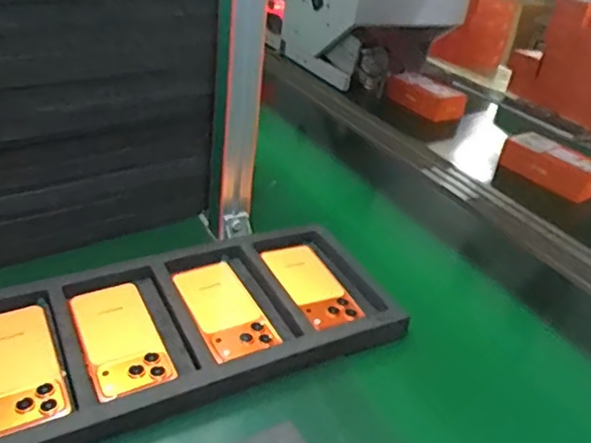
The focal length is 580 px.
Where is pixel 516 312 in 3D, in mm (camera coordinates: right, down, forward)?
(683, 282, 1781)

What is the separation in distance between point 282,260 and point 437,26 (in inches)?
39.14

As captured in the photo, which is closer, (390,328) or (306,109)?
(390,328)

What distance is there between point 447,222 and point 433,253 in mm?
126

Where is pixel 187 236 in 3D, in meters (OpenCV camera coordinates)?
(-0.154, 0.021, 0.840)

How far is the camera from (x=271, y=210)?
100.7cm

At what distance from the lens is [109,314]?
25.85 inches

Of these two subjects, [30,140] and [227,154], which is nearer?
[30,140]

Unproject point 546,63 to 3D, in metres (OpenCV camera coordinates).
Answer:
(0.691, -0.435, 1.553)

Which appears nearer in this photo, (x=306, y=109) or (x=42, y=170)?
(x=42, y=170)

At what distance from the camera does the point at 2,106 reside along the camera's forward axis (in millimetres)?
633

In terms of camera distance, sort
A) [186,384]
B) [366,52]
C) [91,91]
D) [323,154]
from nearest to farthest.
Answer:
[186,384] → [91,91] → [366,52] → [323,154]

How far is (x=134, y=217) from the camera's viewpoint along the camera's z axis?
0.81m

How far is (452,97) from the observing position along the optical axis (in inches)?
54.60

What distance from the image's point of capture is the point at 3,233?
71.0cm

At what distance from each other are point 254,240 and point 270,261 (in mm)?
39

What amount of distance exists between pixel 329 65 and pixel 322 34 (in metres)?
0.08

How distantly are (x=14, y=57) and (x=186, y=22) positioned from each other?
0.658 feet

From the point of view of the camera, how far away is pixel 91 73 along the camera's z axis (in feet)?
2.24

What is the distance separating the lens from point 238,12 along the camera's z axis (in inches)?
26.44

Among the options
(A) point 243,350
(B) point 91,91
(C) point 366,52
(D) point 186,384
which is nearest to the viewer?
(D) point 186,384

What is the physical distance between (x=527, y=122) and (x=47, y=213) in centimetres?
130.9

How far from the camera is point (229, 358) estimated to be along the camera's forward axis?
61.6 cm
